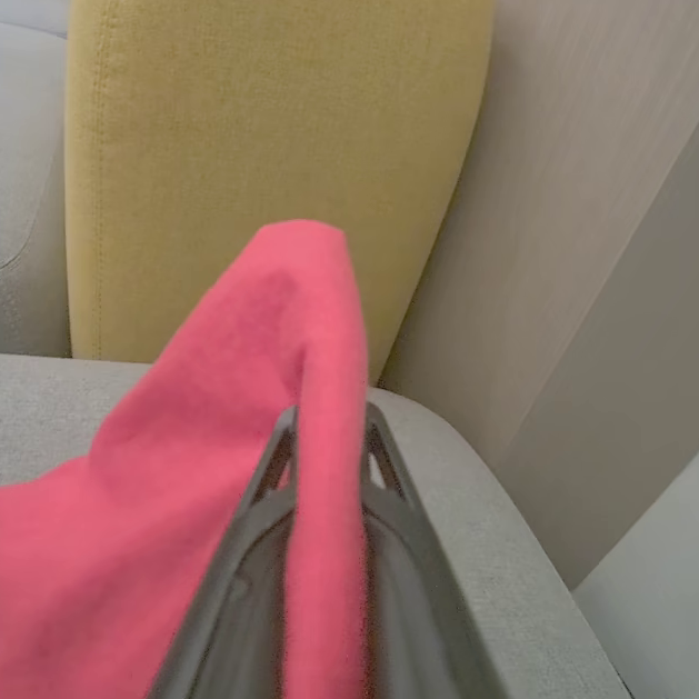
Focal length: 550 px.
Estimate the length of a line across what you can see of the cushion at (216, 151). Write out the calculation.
Actual size: about 30.2 cm
Edge pixels: (66, 148), (465, 158)
Apparent size = sqrt((465 - 66)^2 + (158 - 148)^2) = 399 px
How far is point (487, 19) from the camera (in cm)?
38.8
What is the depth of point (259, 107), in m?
0.370
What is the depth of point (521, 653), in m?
0.260
